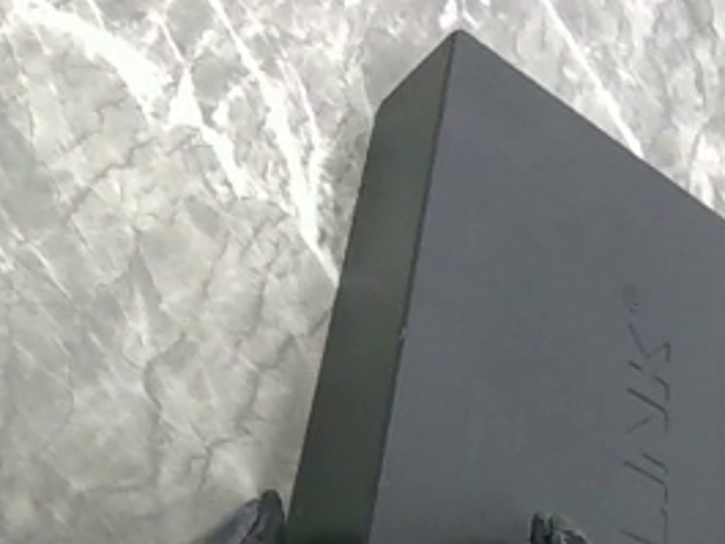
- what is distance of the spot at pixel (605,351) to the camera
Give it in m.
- 0.175 meters
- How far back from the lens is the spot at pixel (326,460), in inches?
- 6.1 inches
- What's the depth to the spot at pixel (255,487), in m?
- 0.158 meters
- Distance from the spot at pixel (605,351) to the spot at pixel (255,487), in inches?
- 2.4 inches
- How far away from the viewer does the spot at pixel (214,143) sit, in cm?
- 18.5 centimeters
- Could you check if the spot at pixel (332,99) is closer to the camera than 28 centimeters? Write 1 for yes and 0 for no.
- 1
